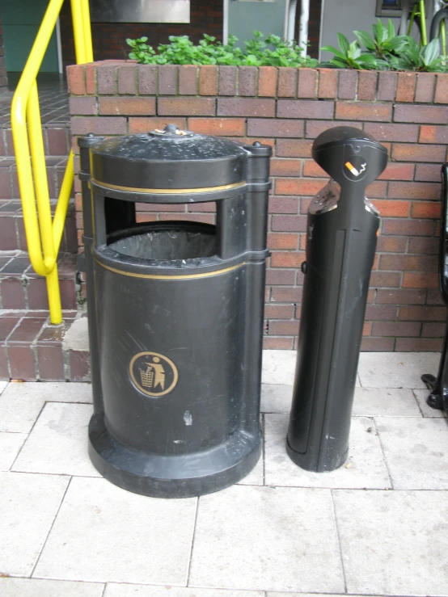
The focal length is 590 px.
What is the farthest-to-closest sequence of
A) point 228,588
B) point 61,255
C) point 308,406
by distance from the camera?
point 61,255, point 308,406, point 228,588

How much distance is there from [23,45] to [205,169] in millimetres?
8866

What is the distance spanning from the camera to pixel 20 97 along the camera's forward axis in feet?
8.63

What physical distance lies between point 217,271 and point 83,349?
1.26 metres

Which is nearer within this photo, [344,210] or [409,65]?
[344,210]

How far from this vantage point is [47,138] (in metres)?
4.09

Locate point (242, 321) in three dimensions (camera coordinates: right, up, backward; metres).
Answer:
(0.07, -0.09, -2.36)

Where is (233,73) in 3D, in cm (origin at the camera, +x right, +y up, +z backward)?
(5, 113, -298)

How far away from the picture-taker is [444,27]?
12.1 feet

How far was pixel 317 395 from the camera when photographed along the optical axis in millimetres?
2434

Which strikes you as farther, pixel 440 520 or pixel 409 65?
pixel 409 65

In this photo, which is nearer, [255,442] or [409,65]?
[255,442]

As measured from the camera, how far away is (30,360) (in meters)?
3.16

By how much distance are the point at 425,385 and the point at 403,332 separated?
398mm

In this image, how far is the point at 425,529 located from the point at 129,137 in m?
1.86

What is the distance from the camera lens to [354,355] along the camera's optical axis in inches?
94.3

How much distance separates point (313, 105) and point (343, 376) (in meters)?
1.45

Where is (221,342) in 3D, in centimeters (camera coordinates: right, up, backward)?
(-1, -17, -227)

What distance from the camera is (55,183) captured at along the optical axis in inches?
156

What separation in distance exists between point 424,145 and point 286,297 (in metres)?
1.10

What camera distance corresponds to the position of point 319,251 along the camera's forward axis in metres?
2.26

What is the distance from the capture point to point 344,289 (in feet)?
7.41

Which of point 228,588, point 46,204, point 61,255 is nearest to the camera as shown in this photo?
point 228,588
